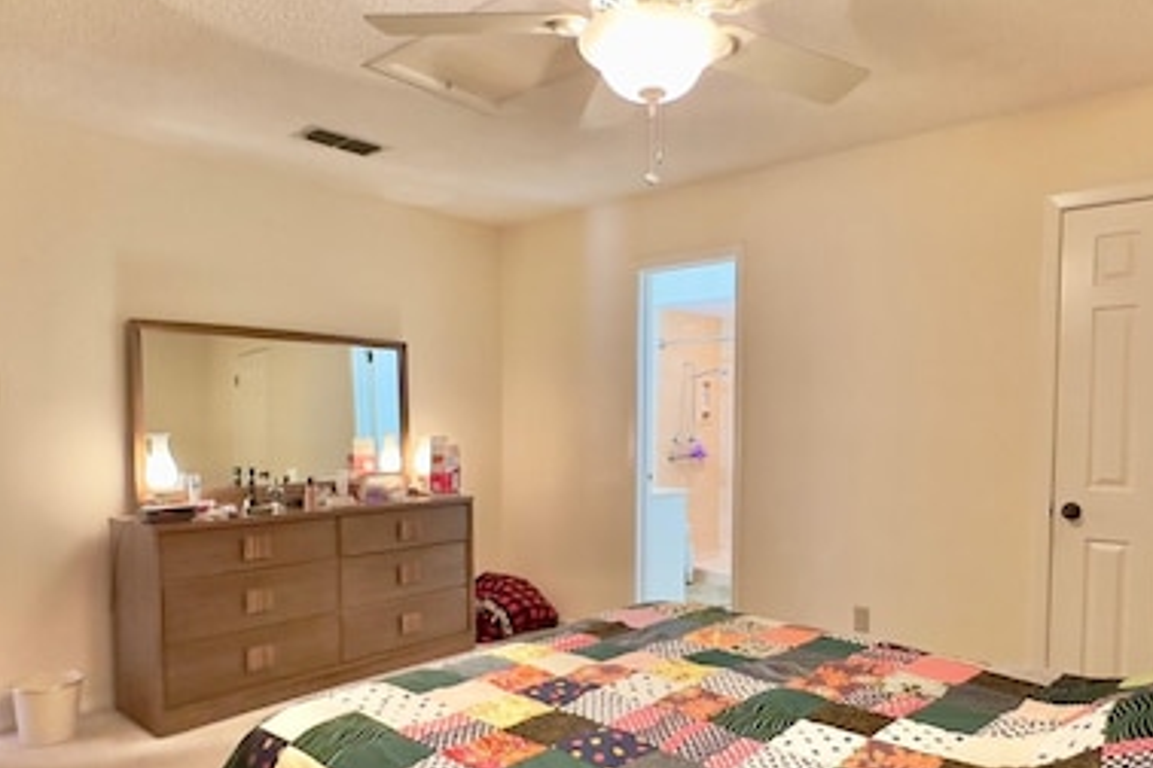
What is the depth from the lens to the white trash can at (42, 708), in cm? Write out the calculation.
Opposite edges: (46, 673), (46, 746)
True size across the view ≈ 27.3 cm
Apparent size = 746 - 673 = 73 px
Focal length ≈ 790 px
Distance = focal length * true size / apparent size = 790 * 27.3 / 73 = 295.4 cm
